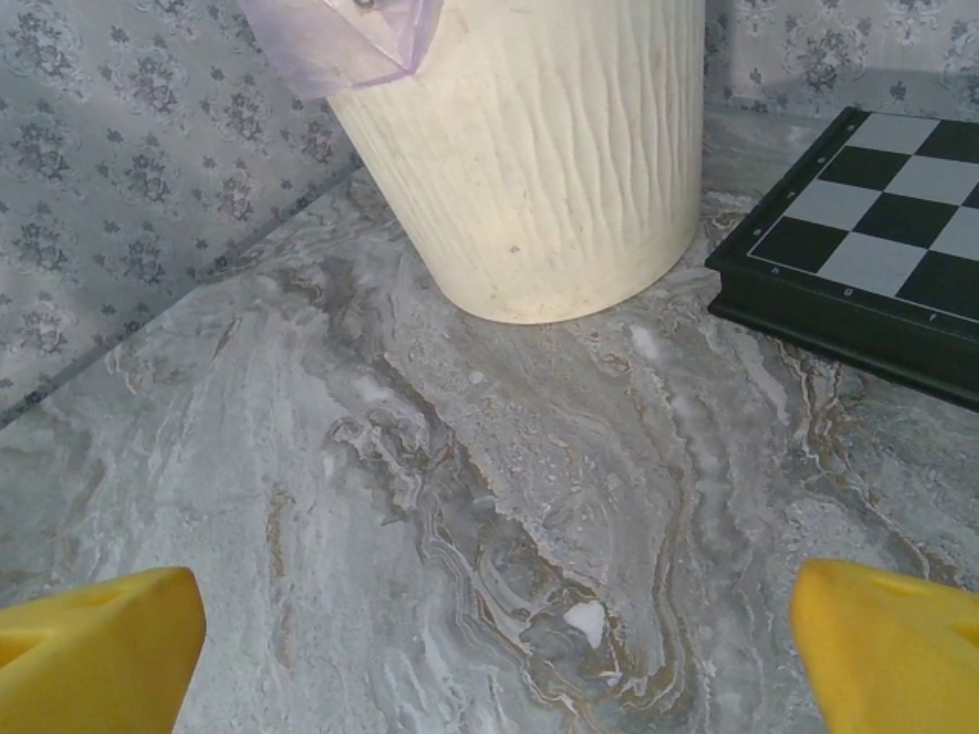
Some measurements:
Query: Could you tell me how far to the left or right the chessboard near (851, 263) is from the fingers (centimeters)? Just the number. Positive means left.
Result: -19.7
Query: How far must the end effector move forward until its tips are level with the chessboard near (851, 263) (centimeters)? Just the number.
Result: 24.8
